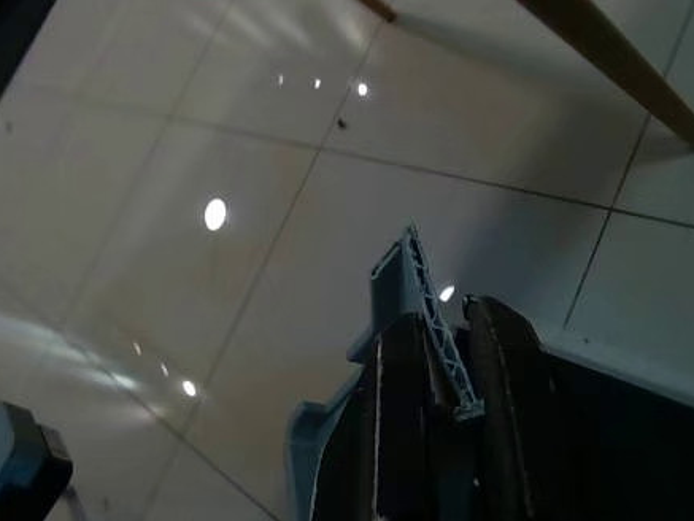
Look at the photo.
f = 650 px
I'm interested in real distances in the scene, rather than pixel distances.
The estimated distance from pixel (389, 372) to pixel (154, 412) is 109.5 centimetres.
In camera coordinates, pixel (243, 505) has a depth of 93.9 centimetres.
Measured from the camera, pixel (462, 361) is 9.6 centimetres away.
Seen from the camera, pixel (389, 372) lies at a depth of 8.4 centimetres.
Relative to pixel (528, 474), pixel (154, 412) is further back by 103.6 centimetres.
